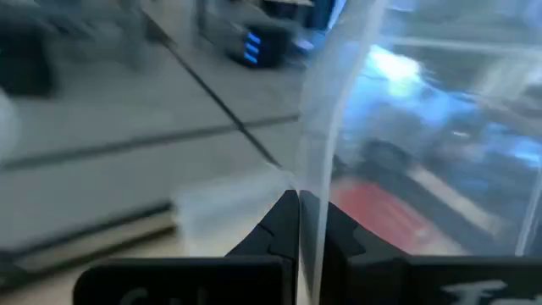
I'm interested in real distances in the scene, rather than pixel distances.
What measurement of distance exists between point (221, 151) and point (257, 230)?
78.96 inches

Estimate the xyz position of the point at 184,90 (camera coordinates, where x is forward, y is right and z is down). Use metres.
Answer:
(2.705, -0.884, -0.644)

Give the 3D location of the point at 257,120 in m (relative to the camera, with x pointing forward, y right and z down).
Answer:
(2.577, -0.148, -0.325)

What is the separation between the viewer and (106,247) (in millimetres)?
393

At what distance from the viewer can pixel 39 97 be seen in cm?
202.2

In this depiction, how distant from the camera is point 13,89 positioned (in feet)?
6.113

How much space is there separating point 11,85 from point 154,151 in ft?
3.508

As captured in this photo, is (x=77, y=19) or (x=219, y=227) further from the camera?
(x=77, y=19)

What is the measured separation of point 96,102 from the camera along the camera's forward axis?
217.4 cm

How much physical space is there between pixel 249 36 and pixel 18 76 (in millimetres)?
2354

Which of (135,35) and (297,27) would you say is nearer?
(135,35)

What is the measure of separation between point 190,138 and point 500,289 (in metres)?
2.142

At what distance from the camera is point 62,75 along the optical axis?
7.720 ft

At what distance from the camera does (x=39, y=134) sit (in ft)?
5.679

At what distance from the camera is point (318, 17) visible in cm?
445.3

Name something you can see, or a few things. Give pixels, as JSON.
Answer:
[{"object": "transparent wall", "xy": [339, 127]}]

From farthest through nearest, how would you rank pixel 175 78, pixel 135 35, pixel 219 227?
pixel 175 78 → pixel 135 35 → pixel 219 227

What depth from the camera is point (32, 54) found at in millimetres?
1780
